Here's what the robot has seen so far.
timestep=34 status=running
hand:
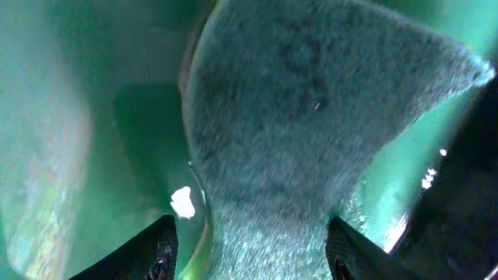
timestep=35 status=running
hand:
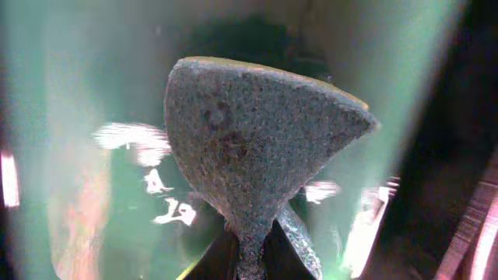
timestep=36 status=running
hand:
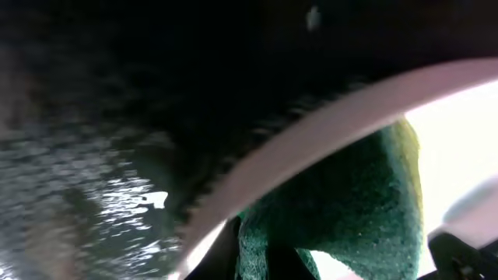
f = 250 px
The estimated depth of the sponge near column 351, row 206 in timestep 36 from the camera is 8.4 cm.
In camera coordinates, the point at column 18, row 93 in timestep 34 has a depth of 7.0 cm.
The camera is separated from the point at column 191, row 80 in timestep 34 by 7.6 cm.
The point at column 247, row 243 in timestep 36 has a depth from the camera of 7.8 cm.
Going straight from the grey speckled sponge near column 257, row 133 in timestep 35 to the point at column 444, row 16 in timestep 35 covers 9.8 cm.
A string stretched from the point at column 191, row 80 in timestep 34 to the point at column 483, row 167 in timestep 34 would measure 10.9 cm.
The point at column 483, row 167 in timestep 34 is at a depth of 9.2 cm.
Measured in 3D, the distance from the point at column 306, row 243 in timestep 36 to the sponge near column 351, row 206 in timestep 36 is 1.9 cm.
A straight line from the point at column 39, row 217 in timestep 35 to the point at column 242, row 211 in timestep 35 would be 11.2 cm long.
